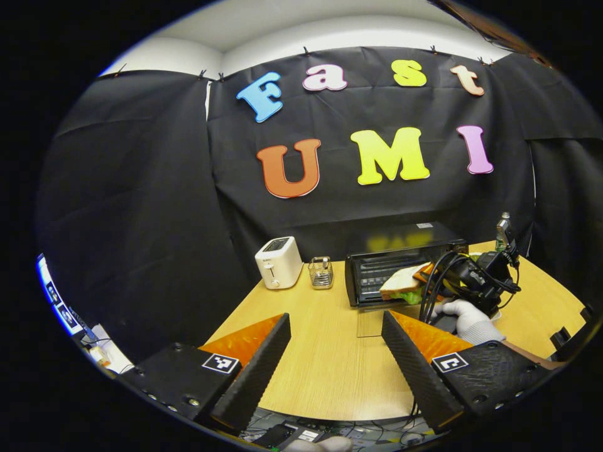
<question>I'm checking: the spot at (304, 234) further than 200 centimetres from the camera?</question>
<answer>nope</answer>
<question>Work out how much farther the spot at (280, 174) lies from the camera than the spot at (404, 241) does.</question>
<answer>Roughly 46.2 centimetres.</answer>
<question>How far is the table @ (322, 352) away from the spot at (472, 112)?</question>
<answer>roughly 137.7 centimetres</answer>
<question>From the camera's point of view, is the table @ (322, 352) or the spot at (472, 112) farther away?</question>
<answer>The spot at (472, 112) is the farther one.</answer>
<question>Can you tell me which is farther away, the white toaster @ (278, 263) or the spot at (368, 299)?</question>
<answer>The white toaster @ (278, 263) is further.</answer>
<question>I'd like the distance from the camera to the spot at (349, 369).</question>
<answer>Maybe 31.6 centimetres.</answer>
